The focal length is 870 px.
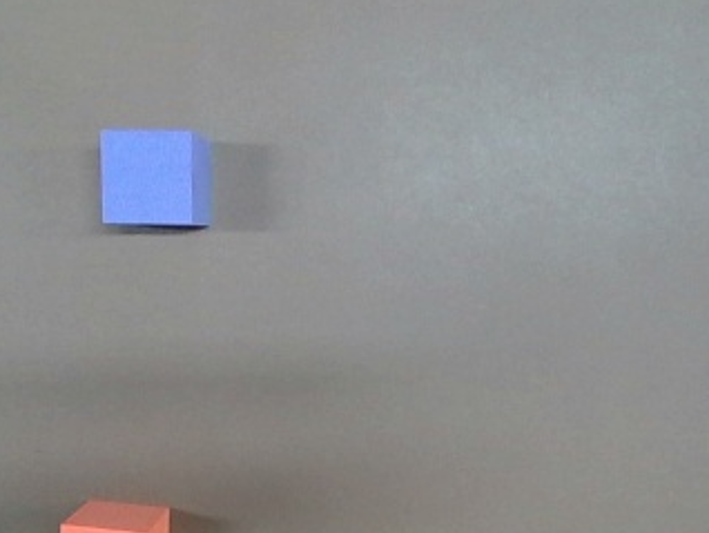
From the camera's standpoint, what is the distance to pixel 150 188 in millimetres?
559

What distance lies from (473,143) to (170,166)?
0.208 metres

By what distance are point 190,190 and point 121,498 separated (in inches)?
9.55

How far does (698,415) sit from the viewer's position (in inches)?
24.05

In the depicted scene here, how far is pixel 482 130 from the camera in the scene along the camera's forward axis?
61.1 cm

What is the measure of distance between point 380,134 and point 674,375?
0.885 ft

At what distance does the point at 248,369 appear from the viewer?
2.044ft

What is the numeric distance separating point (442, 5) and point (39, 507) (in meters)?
0.467

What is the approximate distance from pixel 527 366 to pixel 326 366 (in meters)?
0.144

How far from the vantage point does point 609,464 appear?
0.615m

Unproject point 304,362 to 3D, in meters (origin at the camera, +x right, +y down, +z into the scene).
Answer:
(-0.036, 0.070, 0.622)

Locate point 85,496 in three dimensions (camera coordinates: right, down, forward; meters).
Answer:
(-0.201, 0.172, 0.631)

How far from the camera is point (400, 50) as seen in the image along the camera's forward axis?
612mm

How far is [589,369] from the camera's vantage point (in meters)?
0.613

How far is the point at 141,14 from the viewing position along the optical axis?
619 millimetres

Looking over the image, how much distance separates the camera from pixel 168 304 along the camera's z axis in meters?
0.624

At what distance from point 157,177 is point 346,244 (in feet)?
0.461

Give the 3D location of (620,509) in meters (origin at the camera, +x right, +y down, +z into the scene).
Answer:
(0.194, 0.177, 0.615)
